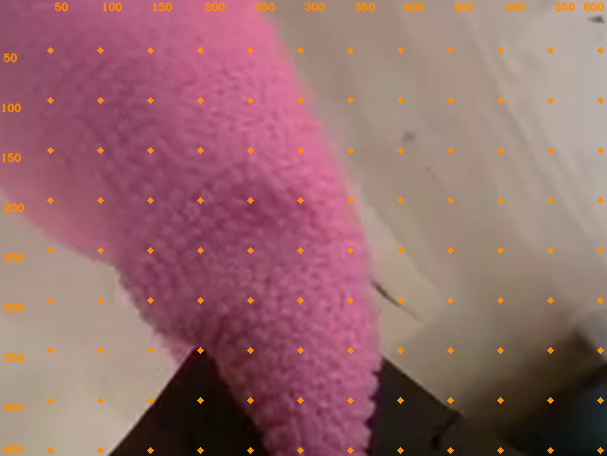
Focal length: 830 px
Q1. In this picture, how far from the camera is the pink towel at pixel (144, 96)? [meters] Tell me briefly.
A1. I'd say 0.085 m.

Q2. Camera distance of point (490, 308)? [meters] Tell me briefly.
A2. It's roughly 0.243 m from the lens.

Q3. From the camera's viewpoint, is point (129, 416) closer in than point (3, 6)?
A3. no

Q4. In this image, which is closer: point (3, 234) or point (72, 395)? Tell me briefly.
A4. Looks like point (3, 234).

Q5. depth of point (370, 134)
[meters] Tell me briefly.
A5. 0.205 m, roughly.

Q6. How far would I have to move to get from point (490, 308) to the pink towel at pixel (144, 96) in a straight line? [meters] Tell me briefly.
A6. Best guess: 0.177 m.

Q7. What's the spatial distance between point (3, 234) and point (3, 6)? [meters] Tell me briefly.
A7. It comes to 0.113 m.

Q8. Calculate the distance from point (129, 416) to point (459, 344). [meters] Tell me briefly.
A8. About 0.097 m, straight-line.

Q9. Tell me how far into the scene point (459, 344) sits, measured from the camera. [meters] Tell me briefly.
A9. About 0.247 m.

